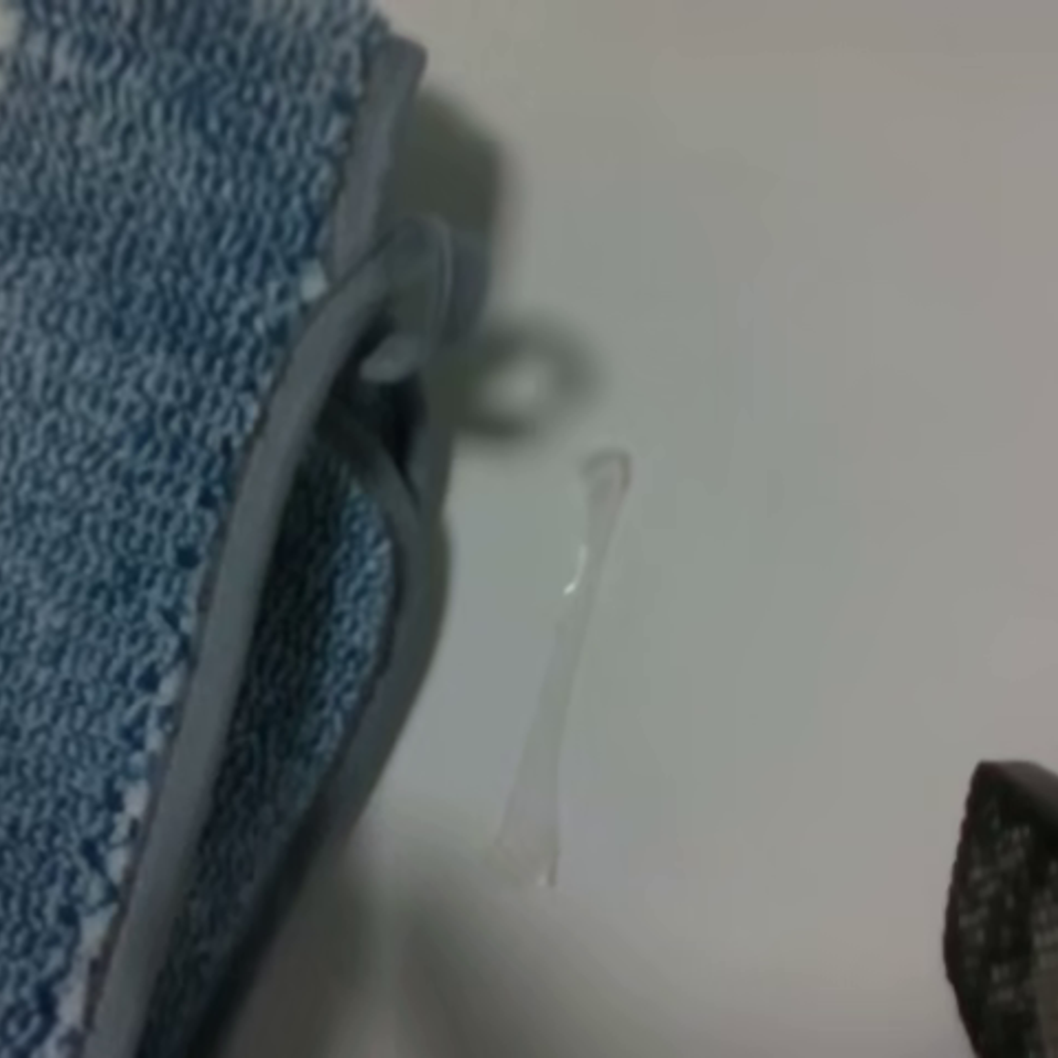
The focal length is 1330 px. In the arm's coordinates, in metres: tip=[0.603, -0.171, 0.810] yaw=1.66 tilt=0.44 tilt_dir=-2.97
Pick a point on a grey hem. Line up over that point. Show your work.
Grey hem: at (281, 441)
Where the gripper would land: (439, 768)
Error right in the image: about -0.021 m
Error up in the image: about 0.046 m
Image right, in the arm's axes = (cos(yaw), sin(yaw)) = (cos(1.66), sin(1.66)) = (-0.089, 0.996)
Image up, in the arm's axes = (-sin(yaw), cos(yaw)) = (-0.996, -0.089)
Move = error right * image right + error up * image up = -0.021 * (-0.089, 0.996) + 0.046 * (-0.996, -0.089) = (-0.044, -0.025) m
Target = tip + move = (0.603, -0.171) + (-0.044, -0.025) = (0.559, -0.196) m
Length of the move = sqrt((-0.044)^2 + (-0.025)^2) = 0.051 m
Lined up before moving (within 0.02 m)? 0.051 >= 0.02, so no
